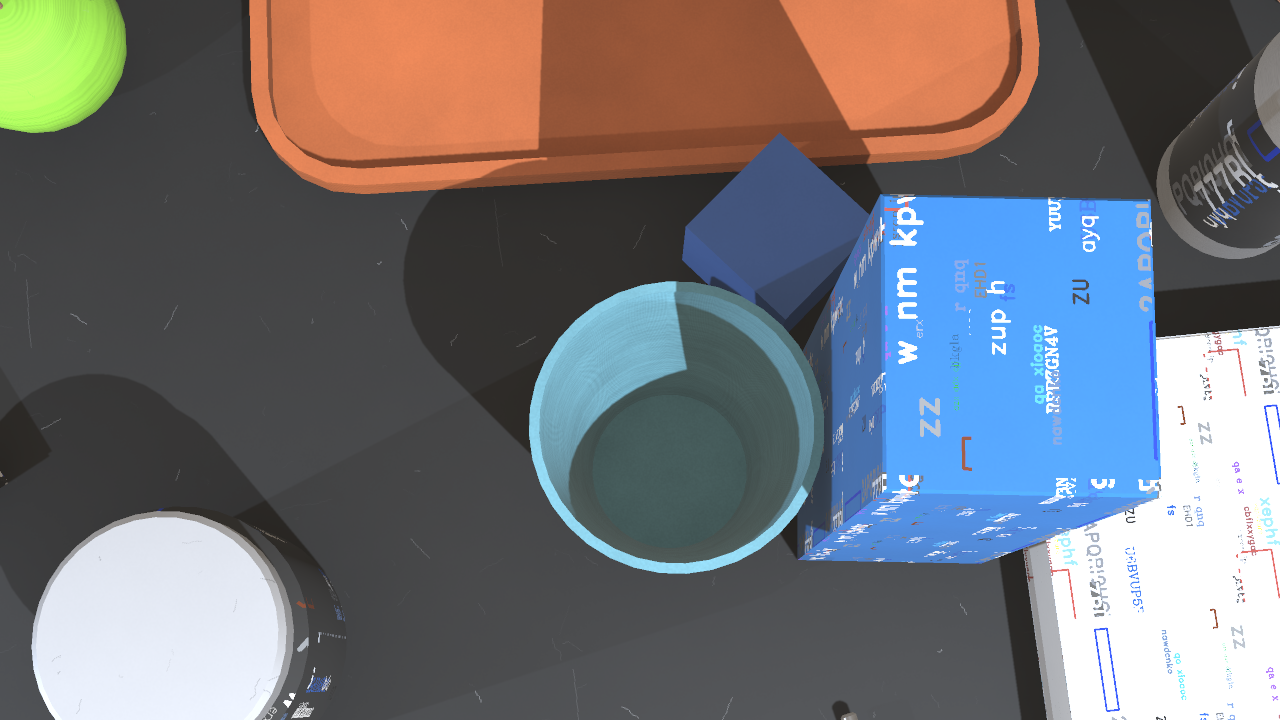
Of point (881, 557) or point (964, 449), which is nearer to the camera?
point (964, 449)

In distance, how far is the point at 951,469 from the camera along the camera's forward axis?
0.39 metres

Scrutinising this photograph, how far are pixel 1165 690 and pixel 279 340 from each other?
32.9cm

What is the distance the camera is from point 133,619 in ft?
1.65

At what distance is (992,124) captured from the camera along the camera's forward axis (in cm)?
62.1

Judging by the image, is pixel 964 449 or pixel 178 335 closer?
pixel 964 449

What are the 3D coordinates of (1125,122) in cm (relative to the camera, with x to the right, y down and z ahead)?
(18.0, -8.8, 63.3)

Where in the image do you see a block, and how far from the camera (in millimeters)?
[776, 234], 577 millimeters

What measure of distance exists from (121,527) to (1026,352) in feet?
0.89

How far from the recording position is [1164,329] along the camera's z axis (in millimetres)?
618

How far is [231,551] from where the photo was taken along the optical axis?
50.7cm

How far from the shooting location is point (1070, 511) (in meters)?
0.43

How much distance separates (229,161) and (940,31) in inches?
10.54

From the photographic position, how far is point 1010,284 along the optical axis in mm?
403

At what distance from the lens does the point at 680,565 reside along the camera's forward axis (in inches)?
19.36

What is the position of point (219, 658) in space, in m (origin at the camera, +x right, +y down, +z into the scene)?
(-0.123, 0.088, 0.501)

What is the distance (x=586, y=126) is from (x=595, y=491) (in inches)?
5.32

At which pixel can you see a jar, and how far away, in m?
[188,624], 0.503 m
